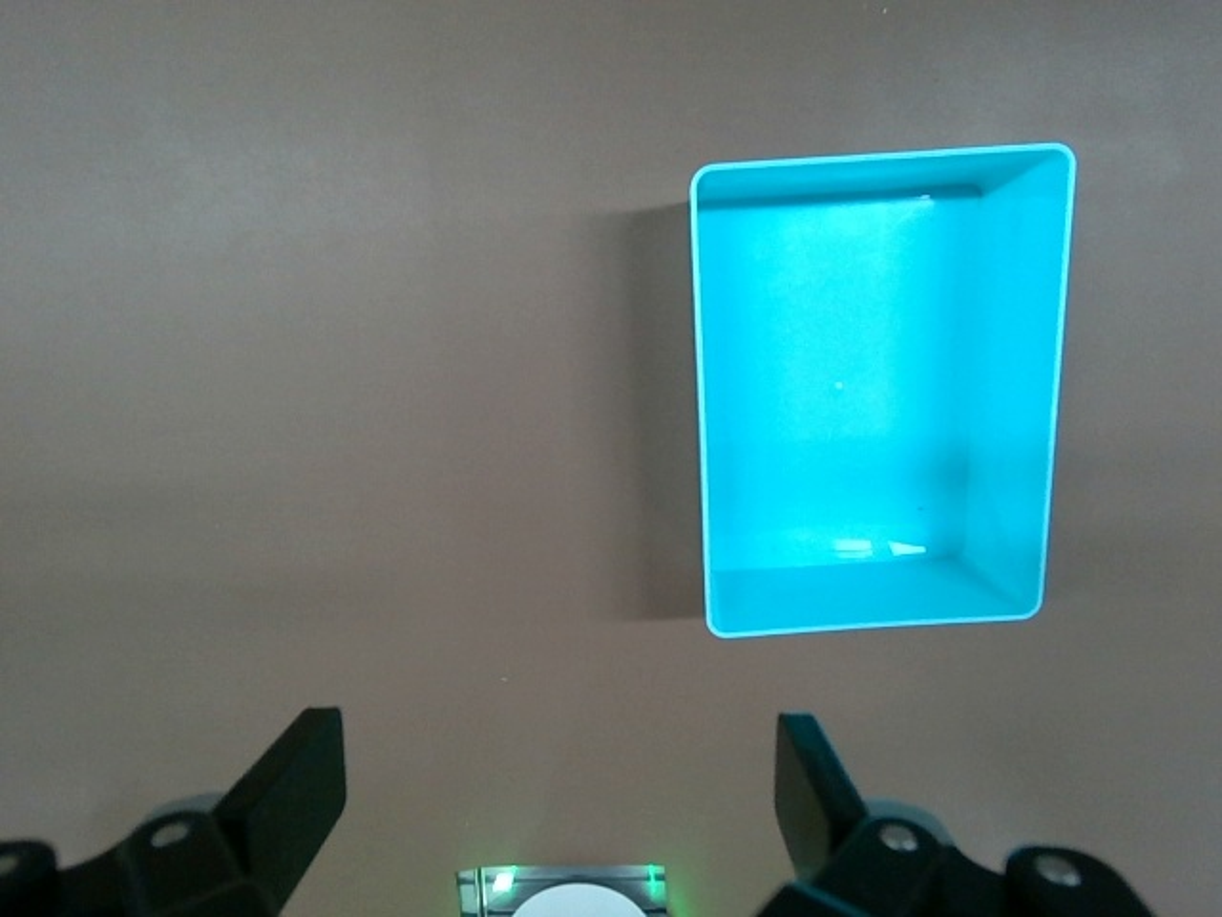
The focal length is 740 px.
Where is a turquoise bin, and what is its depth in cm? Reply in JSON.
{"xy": [881, 295], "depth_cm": 57.5}
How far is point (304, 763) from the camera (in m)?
0.131
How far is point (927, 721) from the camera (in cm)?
65.8
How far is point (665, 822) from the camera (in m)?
0.680
